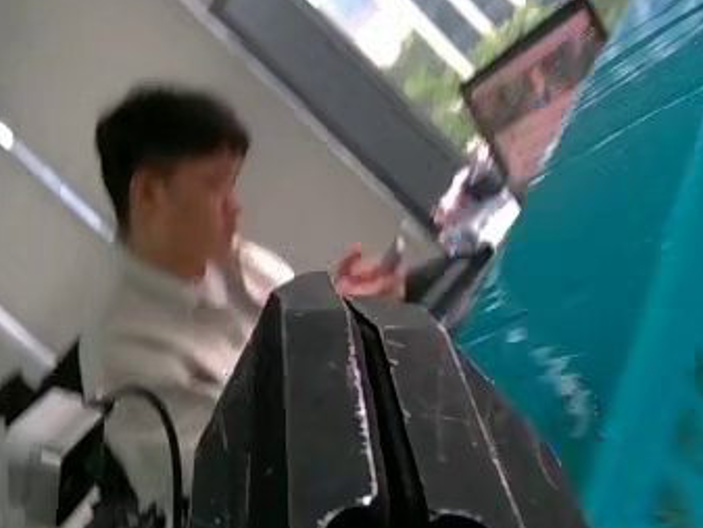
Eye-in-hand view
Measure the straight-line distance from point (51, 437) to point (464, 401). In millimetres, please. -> 331 millimetres
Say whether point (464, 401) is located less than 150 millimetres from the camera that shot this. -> Yes
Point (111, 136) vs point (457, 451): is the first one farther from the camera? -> Yes
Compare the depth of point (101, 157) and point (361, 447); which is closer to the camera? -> Point (361, 447)
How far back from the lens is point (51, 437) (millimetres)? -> 364 millimetres
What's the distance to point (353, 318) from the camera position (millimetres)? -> 85 millimetres
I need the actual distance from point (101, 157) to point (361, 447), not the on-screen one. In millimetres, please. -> 966 millimetres
